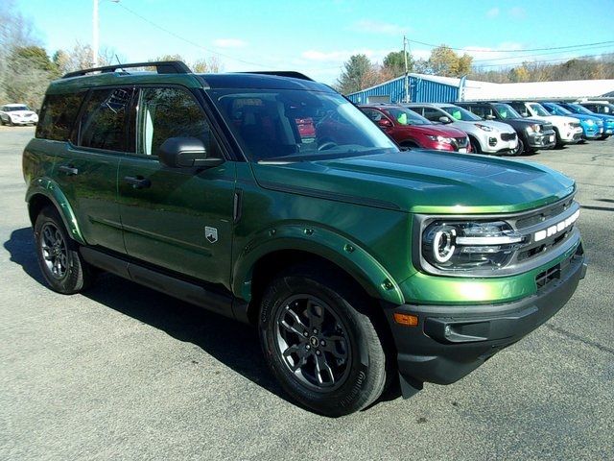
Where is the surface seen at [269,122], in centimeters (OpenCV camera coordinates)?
(-26, -74, 371)

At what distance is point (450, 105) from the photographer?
18281 millimetres

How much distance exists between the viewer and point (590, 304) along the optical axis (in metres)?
4.69

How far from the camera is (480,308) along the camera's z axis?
257 centimetres

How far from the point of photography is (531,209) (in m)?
2.79

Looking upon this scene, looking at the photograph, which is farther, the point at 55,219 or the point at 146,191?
the point at 55,219

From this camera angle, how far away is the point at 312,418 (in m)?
3.08

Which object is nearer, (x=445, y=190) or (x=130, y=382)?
(x=445, y=190)

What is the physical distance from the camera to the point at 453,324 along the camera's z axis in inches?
101

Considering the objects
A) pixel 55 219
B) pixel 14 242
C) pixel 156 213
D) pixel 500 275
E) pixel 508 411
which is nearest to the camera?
pixel 500 275

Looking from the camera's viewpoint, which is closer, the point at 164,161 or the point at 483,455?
the point at 483,455

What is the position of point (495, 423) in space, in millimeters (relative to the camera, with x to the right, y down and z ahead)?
(1035, 1056, 2979)

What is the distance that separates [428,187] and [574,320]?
2448mm

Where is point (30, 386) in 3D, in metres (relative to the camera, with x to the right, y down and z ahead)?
(-1.77, 1.00, 3.46)

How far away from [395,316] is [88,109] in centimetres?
341

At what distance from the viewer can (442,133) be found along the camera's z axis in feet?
42.0

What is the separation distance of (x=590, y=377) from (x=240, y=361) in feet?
7.51

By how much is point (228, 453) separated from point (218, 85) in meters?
2.35

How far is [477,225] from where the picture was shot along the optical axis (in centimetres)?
263

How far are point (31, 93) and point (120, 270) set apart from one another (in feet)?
179

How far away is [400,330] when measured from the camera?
266 cm

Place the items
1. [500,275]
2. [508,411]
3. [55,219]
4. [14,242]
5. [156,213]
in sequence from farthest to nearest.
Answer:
[14,242], [55,219], [156,213], [508,411], [500,275]

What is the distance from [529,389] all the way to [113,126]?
3573 millimetres
